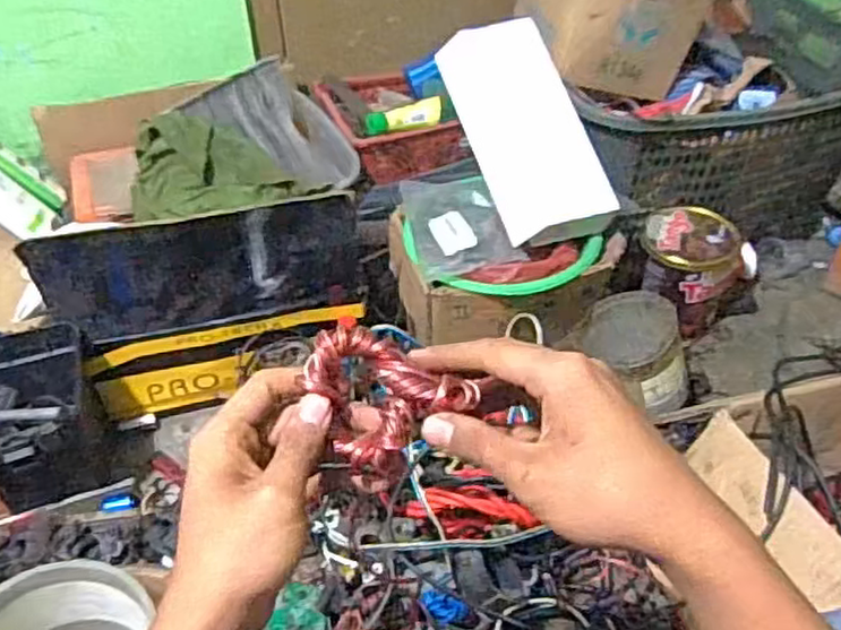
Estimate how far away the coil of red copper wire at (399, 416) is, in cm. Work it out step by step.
Edge pixels: (319, 334), (413, 439)
Actual size ~ 7.3 cm
Size in pixels = sqrt((413 - 319)**2 + (439 - 334)**2) = 141 px
Focal length ~ 790 px
Distance = focal length * actual size / size in pixels = 790 * 7.3 / 141 = 40.9 cm
